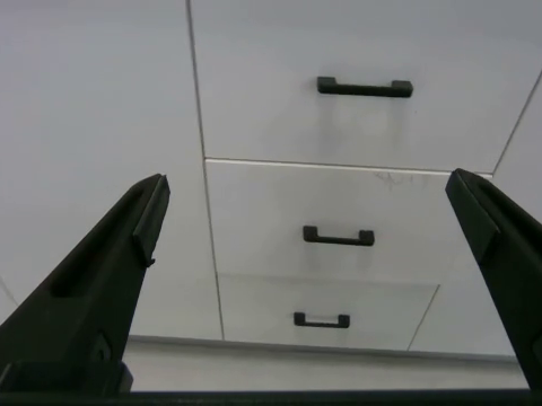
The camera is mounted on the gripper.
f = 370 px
Locate any white drawer fronts and estimate the distance from the camera (centimeters). (357, 237), 52 cm
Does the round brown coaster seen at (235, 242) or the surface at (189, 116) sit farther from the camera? no round brown coaster visible
How far are the surface at (276, 121) and the surface at (40, 151) from each other? [centimeters] A rough figure will do. Just the number. 30
